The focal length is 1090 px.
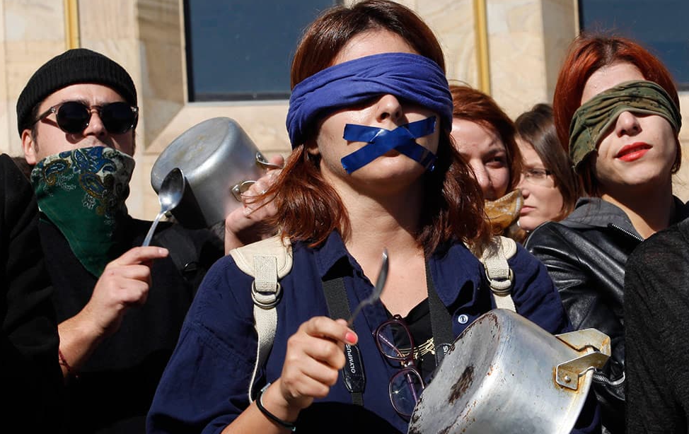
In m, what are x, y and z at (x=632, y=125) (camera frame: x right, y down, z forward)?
(0.89, -0.28, 3.37)

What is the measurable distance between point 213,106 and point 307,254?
357cm

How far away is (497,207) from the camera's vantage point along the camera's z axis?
3939 mm

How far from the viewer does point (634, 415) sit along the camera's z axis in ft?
8.17

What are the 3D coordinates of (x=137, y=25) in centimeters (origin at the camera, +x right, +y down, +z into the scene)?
(-109, -102, 575)

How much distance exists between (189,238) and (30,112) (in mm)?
712

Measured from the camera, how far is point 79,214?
3459mm

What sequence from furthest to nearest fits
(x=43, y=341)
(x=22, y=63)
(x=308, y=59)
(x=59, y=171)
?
(x=22, y=63) > (x=59, y=171) > (x=308, y=59) > (x=43, y=341)

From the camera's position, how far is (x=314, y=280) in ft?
8.18

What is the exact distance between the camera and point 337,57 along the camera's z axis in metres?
2.68

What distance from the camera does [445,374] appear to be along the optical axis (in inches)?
87.7

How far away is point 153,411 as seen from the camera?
7.77 ft

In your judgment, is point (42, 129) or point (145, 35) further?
point (145, 35)

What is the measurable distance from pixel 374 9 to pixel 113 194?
1.23 m

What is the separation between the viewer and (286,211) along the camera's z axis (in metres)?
2.66

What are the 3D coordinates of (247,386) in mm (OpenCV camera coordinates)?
(-211, 372, 2379)

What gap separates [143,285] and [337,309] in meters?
0.80

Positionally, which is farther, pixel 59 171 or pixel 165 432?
pixel 59 171

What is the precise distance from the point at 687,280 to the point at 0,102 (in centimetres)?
409

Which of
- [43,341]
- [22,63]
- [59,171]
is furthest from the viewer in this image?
[22,63]

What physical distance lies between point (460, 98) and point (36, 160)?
1497mm

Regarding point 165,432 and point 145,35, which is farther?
point 145,35

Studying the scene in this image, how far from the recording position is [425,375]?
7.90 feet
